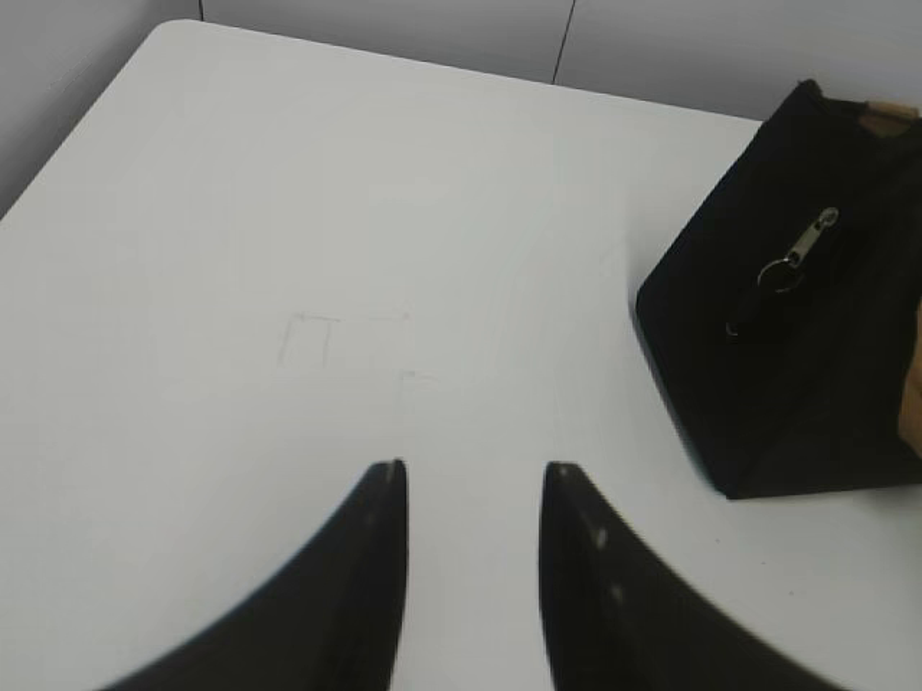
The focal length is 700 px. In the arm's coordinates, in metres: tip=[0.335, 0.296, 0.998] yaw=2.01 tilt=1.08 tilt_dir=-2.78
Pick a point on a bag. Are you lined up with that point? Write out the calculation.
Bag: pixel (775, 310)
Going straight down, the gripper lands: below the picture
Gap right in the picture ≈ 0.175 m
Gap up in the picture ≈ 0.192 m
Picture right, in the arm's axes = (cos(yaw), sin(yaw)) = (cos(2.01), sin(2.01)) = (-0.425, 0.905)
Picture up, in the arm's axes = (-sin(yaw), cos(yaw)) = (-0.905, -0.425)
Move = gap right × picture right + gap up × picture up = 0.175 × (-0.425, 0.905) + 0.192 × (-0.905, -0.425) = (-0.248, 0.077) m
Target = tip + move = (0.335, 0.296) + (-0.248, 0.077) = (0.087, 0.373) m
Distance to move = √((-0.248)² + 0.077²) = 0.260 m
Lined up (within 0.02 m)? 0.260 ≥ 0.02, so no
